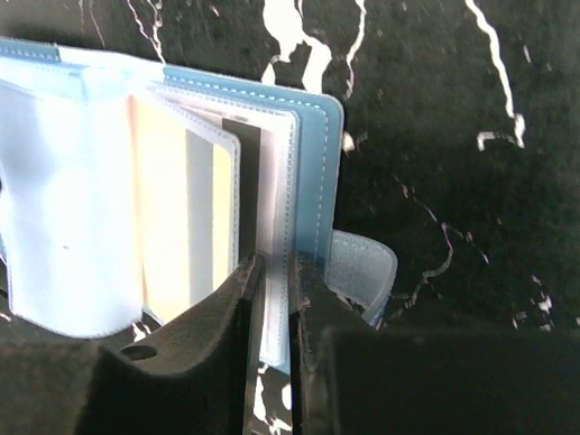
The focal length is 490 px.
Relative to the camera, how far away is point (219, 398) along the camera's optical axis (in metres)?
0.083

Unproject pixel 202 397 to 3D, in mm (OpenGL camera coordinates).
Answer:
(-12, -25, -69)

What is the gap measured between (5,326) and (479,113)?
31.5 centimetres

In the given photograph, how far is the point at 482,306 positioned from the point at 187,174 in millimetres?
94

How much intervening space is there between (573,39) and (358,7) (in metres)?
0.047

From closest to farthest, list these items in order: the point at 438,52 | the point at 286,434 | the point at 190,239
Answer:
the point at 438,52
the point at 190,239
the point at 286,434

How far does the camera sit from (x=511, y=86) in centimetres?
10.5

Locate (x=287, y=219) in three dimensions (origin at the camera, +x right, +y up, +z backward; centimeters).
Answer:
(-0.1, 0.0, -14.3)

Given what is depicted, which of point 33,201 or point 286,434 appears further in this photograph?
point 286,434

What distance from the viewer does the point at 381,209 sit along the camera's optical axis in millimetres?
135

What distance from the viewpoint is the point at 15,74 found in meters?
0.155

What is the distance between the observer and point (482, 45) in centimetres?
10.4

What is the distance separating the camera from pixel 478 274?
129 mm

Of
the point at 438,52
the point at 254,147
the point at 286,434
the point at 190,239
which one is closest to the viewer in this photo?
the point at 438,52

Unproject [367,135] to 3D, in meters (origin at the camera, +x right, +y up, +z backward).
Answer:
(0.020, 0.022, -0.127)

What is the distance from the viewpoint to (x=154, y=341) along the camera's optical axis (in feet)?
0.268

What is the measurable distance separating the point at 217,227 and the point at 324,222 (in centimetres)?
3.6

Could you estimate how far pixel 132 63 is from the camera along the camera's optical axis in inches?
6.00

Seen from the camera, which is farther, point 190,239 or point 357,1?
point 190,239

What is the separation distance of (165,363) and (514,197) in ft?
0.293

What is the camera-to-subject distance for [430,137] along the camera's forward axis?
11.9 centimetres

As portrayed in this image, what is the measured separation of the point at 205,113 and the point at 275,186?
30mm

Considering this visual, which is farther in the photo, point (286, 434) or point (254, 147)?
point (286, 434)
